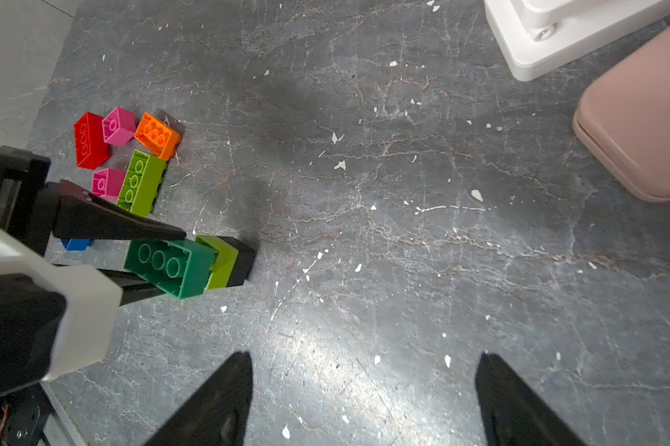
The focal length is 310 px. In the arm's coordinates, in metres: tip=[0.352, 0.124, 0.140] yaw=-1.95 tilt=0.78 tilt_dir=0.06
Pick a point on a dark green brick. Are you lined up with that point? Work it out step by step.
Dark green brick: pixel (164, 264)
Spot straight below the gripper: (446, 312)
Error right in the picture: about -0.183 m
Error up in the picture: about 0.028 m
Picture right, in the arm's axes = (cos(yaw), sin(yaw)) = (cos(-1.95), sin(-1.95)) = (-0.370, -0.929)
Picture up, in the arm's axes = (-sin(yaw), cos(yaw)) = (0.929, -0.370)
Move = error right * picture right + error up * picture up = -0.183 * (-0.370, -0.929) + 0.028 * (0.929, -0.370) = (0.094, 0.160) m
Goal = tip + move = (0.352, 0.124) + (0.094, 0.160) = (0.446, 0.284) m
Length of the move = sqrt(0.094^2 + 0.160^2) = 0.186 m
Lined up (within 0.02 m)? 0.186 >= 0.02, so no
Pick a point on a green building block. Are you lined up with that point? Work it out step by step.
Green building block: pixel (221, 264)
Spot straight below the gripper: (446, 312)
Error right in the picture: about -0.174 m
Error up in the picture: about 0.029 m
Picture right, in the arm's axes = (cos(yaw), sin(yaw)) = (cos(-1.95), sin(-1.95)) = (-0.370, -0.929)
Picture up, in the arm's axes = (-sin(yaw), cos(yaw)) = (0.929, -0.370)
Move = error right * picture right + error up * picture up = -0.174 * (-0.370, -0.929) + 0.029 * (0.929, -0.370) = (0.091, 0.151) m
Goal = tip + move = (0.352, 0.124) + (0.091, 0.151) = (0.443, 0.275) m
Length of the move = sqrt(0.091^2 + 0.151^2) = 0.176 m
Lined up (within 0.02 m)? 0.176 >= 0.02, so no
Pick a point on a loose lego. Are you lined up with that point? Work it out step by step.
Loose lego: pixel (140, 183)
Spot straight below the gripper: (446, 312)
Error right in the picture: about -0.318 m
Error up in the picture: about 0.108 m
Picture right, in the arm's axes = (cos(yaw), sin(yaw)) = (cos(-1.95), sin(-1.95)) = (-0.370, -0.929)
Picture up, in the arm's axes = (-sin(yaw), cos(yaw)) = (0.929, -0.370)
Move = error right * picture right + error up * picture up = -0.318 * (-0.370, -0.929) + 0.108 * (0.929, -0.370) = (0.218, 0.255) m
Goal = tip + move = (0.352, 0.124) + (0.218, 0.255) = (0.570, 0.379) m
Length of the move = sqrt(0.218^2 + 0.255^2) = 0.335 m
Lined up (within 0.02 m)? 0.335 >= 0.02, so no
